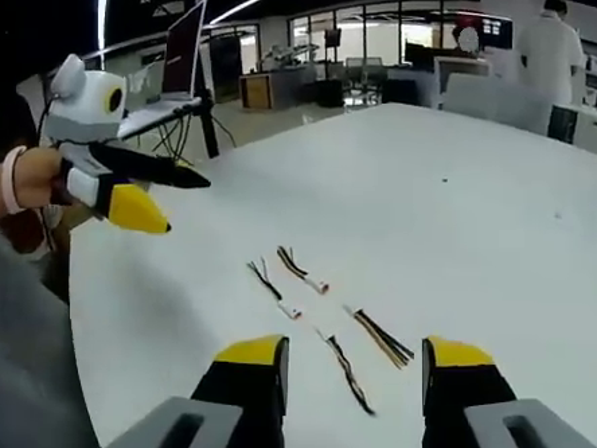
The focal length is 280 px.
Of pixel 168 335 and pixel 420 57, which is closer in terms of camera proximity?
pixel 168 335

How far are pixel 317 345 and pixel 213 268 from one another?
0.547 ft

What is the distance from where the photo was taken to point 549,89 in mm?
1515

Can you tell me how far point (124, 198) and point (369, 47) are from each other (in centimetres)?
609.8

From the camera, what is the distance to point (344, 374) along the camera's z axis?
0.20m

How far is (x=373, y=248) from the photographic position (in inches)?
12.83

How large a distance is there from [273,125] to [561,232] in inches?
151.21

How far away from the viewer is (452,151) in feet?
1.83

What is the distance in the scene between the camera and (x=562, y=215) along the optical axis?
305 millimetres

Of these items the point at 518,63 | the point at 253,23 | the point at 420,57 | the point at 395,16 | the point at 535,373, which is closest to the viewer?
the point at 535,373

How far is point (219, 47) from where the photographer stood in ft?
15.77

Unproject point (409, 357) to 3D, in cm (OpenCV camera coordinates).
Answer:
(8.6, 11.1, 20.2)

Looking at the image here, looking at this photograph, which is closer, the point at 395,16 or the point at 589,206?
the point at 589,206

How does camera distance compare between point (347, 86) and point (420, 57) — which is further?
point (347, 86)

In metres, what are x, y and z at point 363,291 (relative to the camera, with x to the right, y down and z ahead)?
(0.064, 0.068, 0.273)

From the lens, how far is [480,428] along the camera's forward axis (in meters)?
0.04

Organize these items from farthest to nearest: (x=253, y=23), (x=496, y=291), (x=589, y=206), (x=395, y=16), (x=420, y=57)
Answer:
(x=253, y=23), (x=395, y=16), (x=420, y=57), (x=589, y=206), (x=496, y=291)

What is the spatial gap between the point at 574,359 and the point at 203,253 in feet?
1.43

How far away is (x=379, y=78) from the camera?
175.72 inches

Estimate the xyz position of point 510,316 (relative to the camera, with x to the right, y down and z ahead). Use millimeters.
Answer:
(196, 92, 204)

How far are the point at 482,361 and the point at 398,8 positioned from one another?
610.1 centimetres

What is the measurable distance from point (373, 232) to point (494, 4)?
524.1 cm

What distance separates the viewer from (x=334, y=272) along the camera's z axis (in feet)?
0.99
